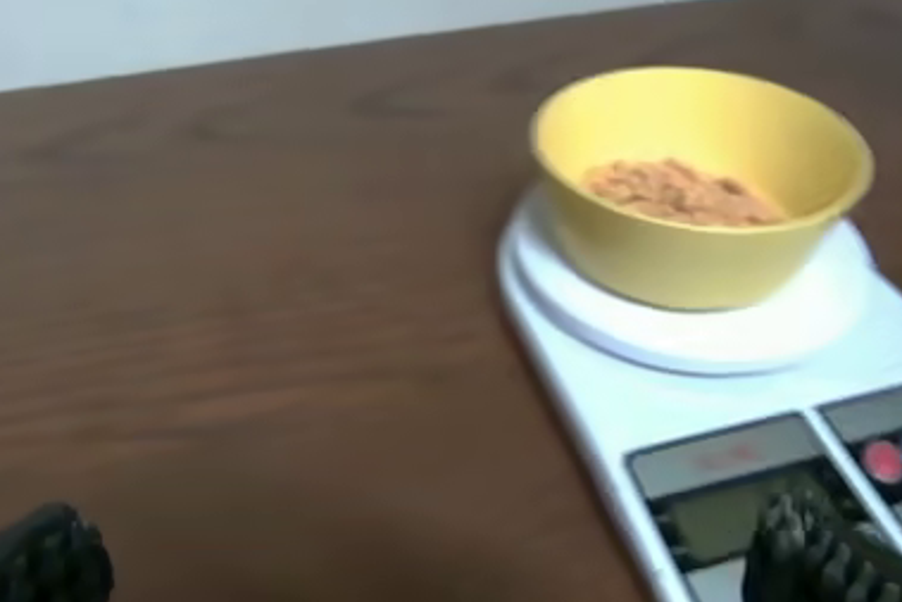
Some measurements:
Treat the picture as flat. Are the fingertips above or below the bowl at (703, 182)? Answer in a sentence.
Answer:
In the picture, the fingertips are below the bowl at (703, 182).
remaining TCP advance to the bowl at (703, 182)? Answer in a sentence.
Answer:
The approach depth from the fingertips to the bowl at (703, 182) is about 24.0 centimeters.
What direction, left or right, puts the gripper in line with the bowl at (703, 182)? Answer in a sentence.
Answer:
In the photo, the bowl at (703, 182) is found to the right of the gripper.
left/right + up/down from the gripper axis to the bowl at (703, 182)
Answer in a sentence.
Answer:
To center the bowl at (703, 182) on the tool axis, the gripper moves 11.5 centimeters right and 3.5 centimeters down.
